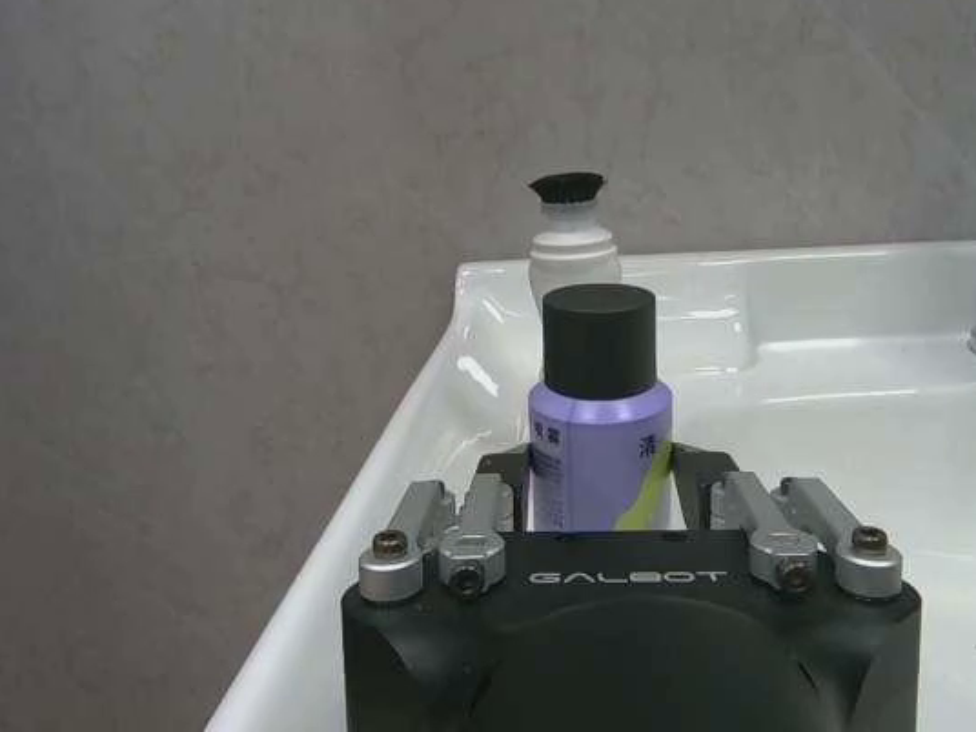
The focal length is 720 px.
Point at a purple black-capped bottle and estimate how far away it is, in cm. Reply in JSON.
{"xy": [598, 414], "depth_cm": 20.0}
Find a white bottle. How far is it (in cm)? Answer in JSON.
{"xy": [572, 244], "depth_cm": 31.4}
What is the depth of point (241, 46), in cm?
51.5
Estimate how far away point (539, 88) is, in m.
0.522
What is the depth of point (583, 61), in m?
0.517
